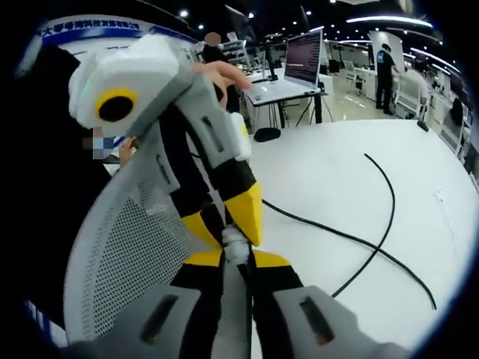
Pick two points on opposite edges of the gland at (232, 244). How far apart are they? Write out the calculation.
Real span ≈ 1.9 cm
Endpoints: (223, 246), (249, 243)
Span in the image = √((249 − 223)² + (246 − 243)²) = 26 px
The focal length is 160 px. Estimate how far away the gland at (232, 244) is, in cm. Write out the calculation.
Depth = focal length × real span / span in the image = 160 × 1.9 / 26 = 11.7 cm
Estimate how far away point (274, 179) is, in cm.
40.3
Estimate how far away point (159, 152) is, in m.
0.115
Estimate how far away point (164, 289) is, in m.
0.053
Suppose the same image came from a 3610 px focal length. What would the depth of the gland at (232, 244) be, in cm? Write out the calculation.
Depth = focal length × real span / span in the image = 3610 × 1.9 / 26 = 263.8 cm
